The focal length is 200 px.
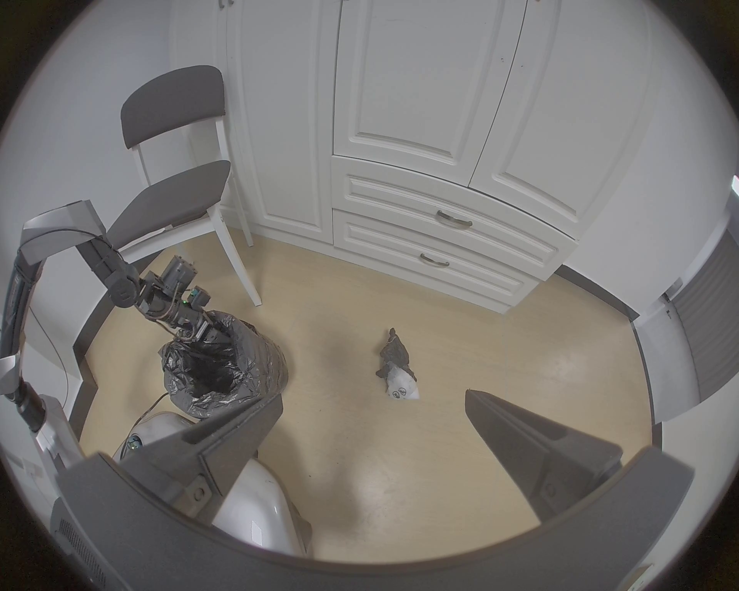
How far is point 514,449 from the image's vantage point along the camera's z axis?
5.0cm

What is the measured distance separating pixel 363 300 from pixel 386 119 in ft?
1.947

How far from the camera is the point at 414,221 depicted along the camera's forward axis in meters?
0.597

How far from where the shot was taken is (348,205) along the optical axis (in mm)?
632

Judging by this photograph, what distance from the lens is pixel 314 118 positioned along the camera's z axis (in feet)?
1.439

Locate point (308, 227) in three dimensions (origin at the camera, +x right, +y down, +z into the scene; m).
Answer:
(-0.251, -0.280, 0.781)

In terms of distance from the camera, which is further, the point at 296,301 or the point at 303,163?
the point at 296,301

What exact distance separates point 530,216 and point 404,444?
0.745m

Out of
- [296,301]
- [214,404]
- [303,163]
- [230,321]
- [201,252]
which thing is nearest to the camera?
[214,404]

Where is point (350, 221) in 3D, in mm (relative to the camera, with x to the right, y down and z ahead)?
(-67, -267, 693)

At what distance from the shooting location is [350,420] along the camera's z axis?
1.684 feet

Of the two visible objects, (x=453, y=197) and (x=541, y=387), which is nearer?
(x=453, y=197)

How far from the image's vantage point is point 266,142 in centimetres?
52.6

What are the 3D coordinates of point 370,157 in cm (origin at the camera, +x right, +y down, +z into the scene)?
(0.4, -38.9, 49.4)

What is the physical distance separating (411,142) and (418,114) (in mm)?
73

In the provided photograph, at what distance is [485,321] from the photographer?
0.767 m

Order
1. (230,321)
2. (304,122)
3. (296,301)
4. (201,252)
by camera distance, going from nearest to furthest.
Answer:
1. (230,321)
2. (304,122)
3. (296,301)
4. (201,252)

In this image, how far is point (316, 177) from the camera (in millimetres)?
593

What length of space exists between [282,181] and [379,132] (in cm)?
39.9

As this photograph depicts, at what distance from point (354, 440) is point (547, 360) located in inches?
34.06

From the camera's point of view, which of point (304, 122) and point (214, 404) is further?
point (304, 122)

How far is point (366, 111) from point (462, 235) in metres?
0.449

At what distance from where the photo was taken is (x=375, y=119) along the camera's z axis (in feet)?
1.347
